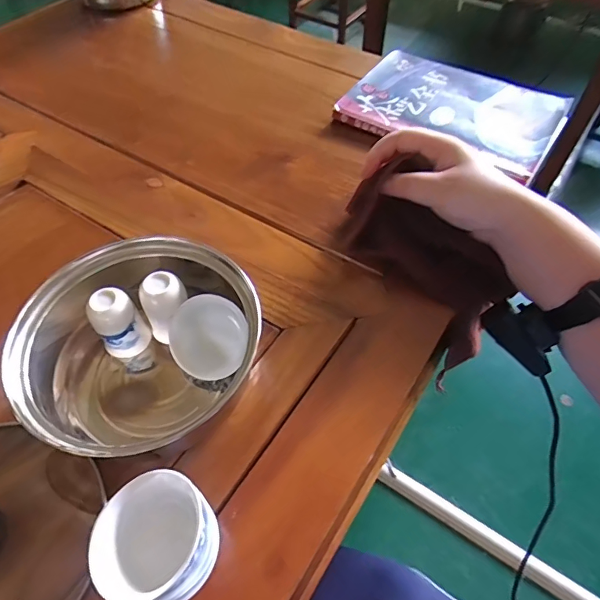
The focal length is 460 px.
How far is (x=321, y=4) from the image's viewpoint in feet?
8.11

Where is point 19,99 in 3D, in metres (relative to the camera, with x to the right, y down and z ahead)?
(-0.365, -0.262, 0.604)

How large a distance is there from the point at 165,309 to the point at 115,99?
383 mm

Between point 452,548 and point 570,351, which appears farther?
point 452,548

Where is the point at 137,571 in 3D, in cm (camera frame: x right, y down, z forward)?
(-8.7, 14.6, 24.9)

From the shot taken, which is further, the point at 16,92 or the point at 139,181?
the point at 16,92

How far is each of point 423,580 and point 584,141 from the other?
1.79m

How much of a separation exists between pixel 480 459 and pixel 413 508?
19.5cm

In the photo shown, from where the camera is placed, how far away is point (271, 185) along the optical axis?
49.5 centimetres

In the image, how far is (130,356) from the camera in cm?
37.0

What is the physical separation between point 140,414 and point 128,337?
0.06m

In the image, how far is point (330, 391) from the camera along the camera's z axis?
0.36 meters

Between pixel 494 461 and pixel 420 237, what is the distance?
2.746 feet

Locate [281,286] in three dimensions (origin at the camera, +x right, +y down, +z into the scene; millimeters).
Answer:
(-16, -12, 410)

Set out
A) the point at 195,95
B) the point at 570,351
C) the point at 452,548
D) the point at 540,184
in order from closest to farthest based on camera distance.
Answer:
the point at 570,351
the point at 195,95
the point at 452,548
the point at 540,184

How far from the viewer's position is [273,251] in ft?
1.46

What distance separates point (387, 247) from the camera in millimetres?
421

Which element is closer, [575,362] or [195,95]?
[575,362]

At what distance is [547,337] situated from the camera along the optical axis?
39.7 centimetres

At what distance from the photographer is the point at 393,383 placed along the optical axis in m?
0.36

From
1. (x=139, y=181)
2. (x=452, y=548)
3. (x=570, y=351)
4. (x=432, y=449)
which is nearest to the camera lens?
(x=570, y=351)

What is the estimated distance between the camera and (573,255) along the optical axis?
14.62 inches

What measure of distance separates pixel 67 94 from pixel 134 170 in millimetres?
199
